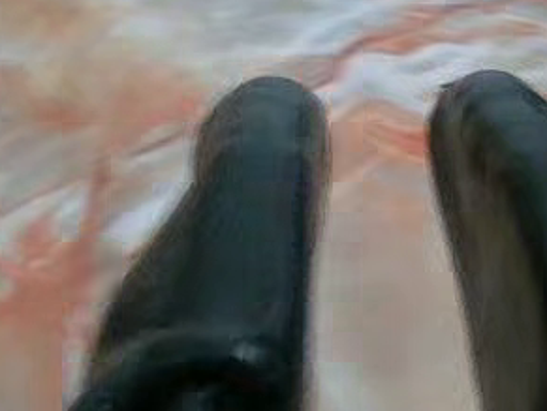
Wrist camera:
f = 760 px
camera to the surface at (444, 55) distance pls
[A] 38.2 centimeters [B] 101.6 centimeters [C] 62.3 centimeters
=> A
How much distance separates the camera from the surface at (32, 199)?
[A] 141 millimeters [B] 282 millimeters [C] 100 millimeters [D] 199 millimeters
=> B
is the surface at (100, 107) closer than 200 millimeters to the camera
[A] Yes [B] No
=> B
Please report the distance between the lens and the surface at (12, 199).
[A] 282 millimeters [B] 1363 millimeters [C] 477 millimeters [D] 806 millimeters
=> A
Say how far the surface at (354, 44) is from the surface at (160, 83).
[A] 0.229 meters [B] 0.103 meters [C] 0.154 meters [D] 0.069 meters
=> B
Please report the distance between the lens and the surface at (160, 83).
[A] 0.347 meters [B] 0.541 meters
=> A
